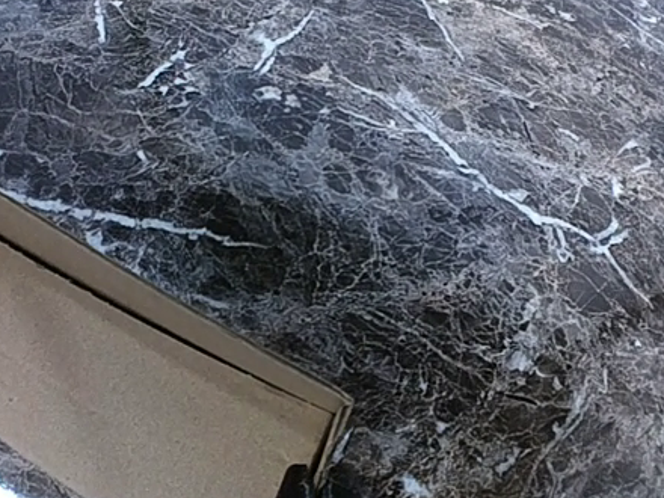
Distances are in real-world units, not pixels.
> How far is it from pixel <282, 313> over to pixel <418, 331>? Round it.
Roughly 6 cm.
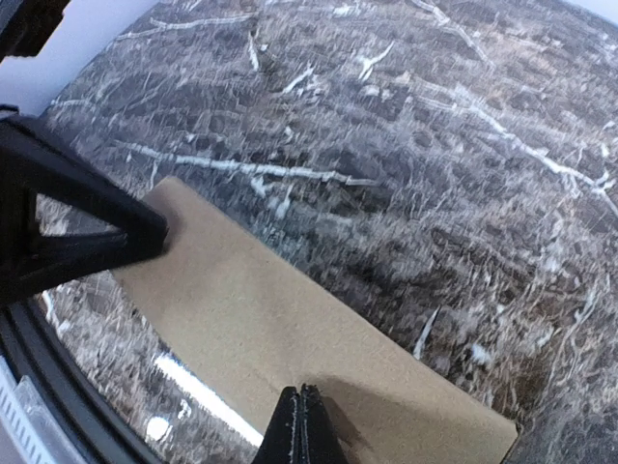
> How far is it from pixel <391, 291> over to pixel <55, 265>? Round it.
Roughly 18 cm.
